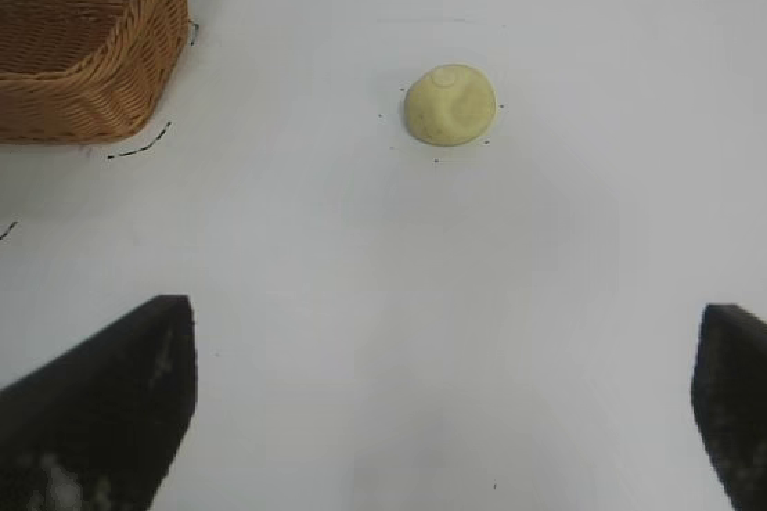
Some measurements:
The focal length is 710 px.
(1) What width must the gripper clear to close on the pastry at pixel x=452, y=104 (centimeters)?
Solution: 7 centimeters
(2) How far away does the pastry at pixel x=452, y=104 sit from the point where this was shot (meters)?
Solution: 0.48 meters
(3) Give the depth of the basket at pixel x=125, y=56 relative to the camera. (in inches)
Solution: 18 inches
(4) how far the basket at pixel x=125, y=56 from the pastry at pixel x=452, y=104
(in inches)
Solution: 8 inches
